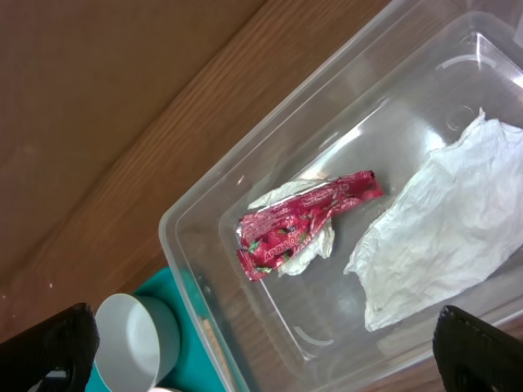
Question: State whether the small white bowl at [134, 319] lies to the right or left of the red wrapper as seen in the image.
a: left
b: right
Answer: a

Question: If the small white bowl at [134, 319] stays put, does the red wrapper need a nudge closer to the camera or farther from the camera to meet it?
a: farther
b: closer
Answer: a

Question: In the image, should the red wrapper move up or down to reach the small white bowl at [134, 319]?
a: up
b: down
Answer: b

